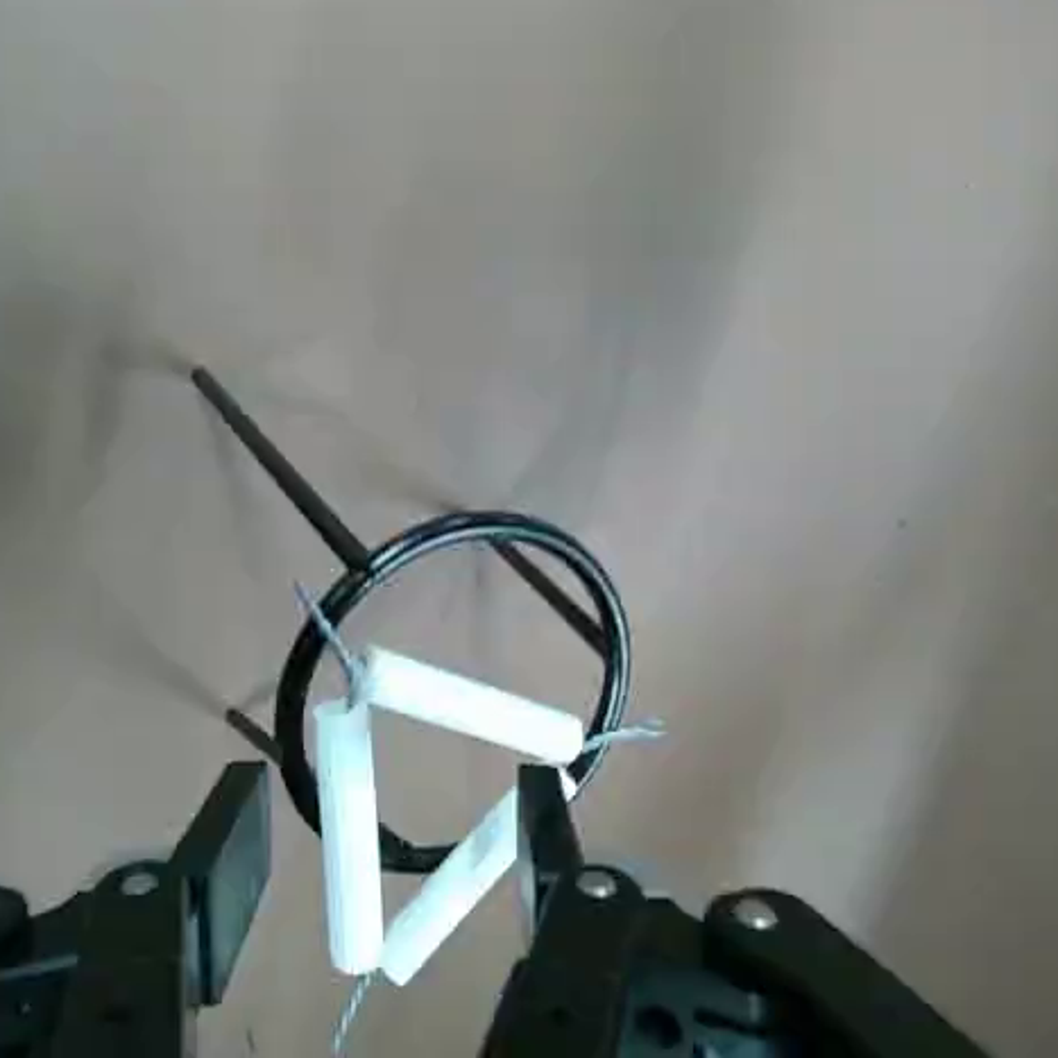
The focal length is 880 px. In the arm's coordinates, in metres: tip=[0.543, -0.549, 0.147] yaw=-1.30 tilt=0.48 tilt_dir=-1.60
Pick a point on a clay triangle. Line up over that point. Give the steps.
Clay triangle: at (474, 701)
Where the gripper would land: (382, 792)
Gap right in the image ≈ 0.020 m
Gap up in the image ≈ 0.013 m
Image right, in the arm's axes = (cos(yaw), sin(yaw)) = (cos(-1.30), sin(-1.30)) = (0.267, -0.964)
Image up, in the arm's axes = (-sin(yaw), cos(yaw)) = (0.964, 0.267)
Move = gap right × image right + gap up × image up = 0.020 × (0.267, -0.964) + 0.013 × (0.964, 0.267) = (0.018, -0.016) m
New position = tip + move = (0.543, -0.549) + (0.018, -0.016) = (0.561, -0.565) m
Distance to move = √(0.018² + (-0.016)²) = 0.024 m
Lined up to begin with (within 0.02 m)? 0.024 ≥ 0.02, so no
